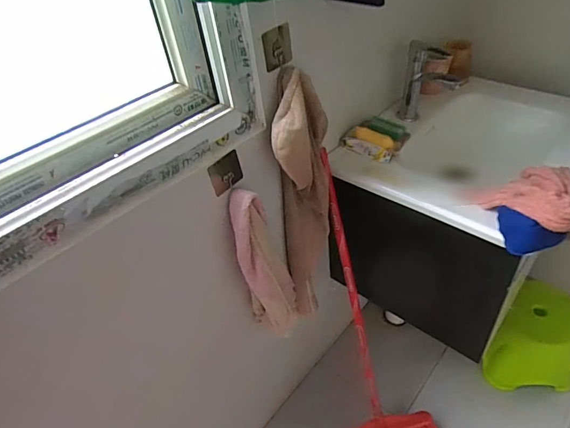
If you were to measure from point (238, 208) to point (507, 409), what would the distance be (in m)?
1.068

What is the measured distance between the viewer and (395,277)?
111.9 centimetres

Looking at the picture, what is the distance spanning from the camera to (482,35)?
1.139 m

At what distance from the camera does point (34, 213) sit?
0.543m

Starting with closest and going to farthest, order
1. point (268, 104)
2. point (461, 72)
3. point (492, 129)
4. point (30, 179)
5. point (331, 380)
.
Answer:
1. point (30, 179)
2. point (268, 104)
3. point (492, 129)
4. point (461, 72)
5. point (331, 380)

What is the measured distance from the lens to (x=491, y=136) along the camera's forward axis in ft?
3.306

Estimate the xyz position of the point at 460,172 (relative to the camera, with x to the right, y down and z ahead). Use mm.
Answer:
(449, -107, 1031)

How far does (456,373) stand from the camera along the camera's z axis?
1.280m

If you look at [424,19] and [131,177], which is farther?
[424,19]

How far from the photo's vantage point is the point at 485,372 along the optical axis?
49.58 inches

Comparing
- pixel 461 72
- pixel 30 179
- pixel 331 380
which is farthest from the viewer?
pixel 331 380

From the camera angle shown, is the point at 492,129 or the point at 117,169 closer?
the point at 117,169

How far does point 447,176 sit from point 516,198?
0.363 meters

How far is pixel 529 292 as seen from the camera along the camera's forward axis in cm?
117.4

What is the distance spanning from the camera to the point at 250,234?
2.503ft

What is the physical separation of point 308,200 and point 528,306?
0.784 metres

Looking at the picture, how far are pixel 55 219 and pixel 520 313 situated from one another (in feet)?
4.000

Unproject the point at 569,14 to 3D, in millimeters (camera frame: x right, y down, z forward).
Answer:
(719, -502, 1000)

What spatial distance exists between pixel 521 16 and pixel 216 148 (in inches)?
36.41

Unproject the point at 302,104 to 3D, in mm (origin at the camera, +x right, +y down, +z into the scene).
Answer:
(31, -192, 724)

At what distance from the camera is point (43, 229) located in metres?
0.557

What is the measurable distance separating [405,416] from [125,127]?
3.396 ft

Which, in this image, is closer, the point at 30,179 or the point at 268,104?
the point at 30,179
